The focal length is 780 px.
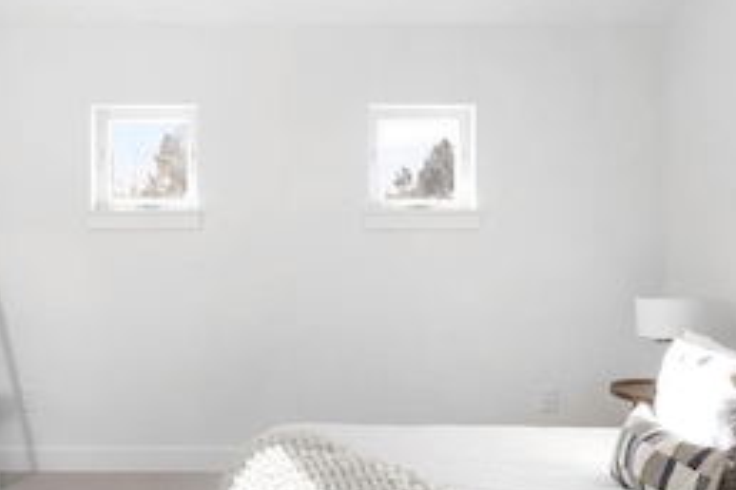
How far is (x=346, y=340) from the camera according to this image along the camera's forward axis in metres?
3.88

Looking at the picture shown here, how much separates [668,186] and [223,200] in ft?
7.15

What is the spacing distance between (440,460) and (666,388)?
27.9 inches

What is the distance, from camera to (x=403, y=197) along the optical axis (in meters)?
3.95

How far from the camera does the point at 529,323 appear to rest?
155 inches

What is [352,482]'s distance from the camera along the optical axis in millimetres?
2051

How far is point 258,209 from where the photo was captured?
381 centimetres

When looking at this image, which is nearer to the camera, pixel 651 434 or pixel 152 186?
pixel 651 434

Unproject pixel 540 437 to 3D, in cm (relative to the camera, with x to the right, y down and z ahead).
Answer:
(55, 63, 264)

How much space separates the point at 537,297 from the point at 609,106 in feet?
3.30

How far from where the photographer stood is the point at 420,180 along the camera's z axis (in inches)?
156

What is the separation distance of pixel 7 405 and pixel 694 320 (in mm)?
3149

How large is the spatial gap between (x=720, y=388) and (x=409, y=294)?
6.16ft

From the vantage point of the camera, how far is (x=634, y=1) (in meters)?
3.80

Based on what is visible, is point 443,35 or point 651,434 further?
point 443,35

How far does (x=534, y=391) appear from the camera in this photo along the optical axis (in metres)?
3.95

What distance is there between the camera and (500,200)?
3.92 metres

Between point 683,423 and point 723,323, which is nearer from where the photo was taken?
point 683,423

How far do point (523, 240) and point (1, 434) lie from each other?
275 centimetres

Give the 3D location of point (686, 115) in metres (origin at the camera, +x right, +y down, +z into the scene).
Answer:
(1.46, -0.61, 3.78)

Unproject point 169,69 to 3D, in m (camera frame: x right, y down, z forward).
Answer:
(-0.99, -0.87, 3.75)
